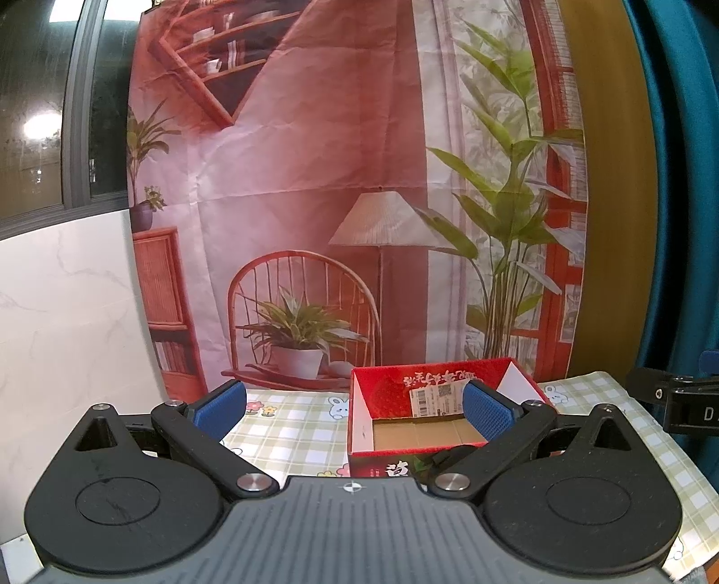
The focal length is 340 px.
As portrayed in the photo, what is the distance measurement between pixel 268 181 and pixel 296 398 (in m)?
0.51

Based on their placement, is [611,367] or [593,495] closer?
[593,495]

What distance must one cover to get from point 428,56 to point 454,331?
653 millimetres

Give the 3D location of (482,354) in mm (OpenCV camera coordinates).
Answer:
(320, 123, 778)

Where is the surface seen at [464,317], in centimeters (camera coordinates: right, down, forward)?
(26.4, 3.1, 76.2)

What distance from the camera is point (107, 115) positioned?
87.9 centimetres

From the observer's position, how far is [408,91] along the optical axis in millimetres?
625

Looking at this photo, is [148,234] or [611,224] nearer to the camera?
[611,224]

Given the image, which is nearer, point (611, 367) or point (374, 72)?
point (374, 72)

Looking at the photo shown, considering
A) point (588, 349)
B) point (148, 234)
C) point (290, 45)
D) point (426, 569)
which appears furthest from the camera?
point (148, 234)

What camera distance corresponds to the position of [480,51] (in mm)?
559

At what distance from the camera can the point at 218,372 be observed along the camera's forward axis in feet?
3.09

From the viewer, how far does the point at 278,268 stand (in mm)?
808

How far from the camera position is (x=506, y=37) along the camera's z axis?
1.741 feet

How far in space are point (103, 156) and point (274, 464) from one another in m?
1.23

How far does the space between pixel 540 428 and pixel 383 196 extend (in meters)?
0.69

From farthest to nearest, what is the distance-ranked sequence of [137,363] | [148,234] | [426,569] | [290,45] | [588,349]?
[137,363] → [148,234] → [588,349] → [290,45] → [426,569]

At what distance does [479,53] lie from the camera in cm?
56.2

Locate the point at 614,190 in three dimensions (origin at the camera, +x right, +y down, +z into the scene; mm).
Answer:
(644, -280, 602)

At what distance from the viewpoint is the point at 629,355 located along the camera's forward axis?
710 millimetres

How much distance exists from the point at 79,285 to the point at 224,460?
1.14m

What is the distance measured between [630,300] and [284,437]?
91.8 centimetres

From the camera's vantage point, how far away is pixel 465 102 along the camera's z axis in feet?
2.00
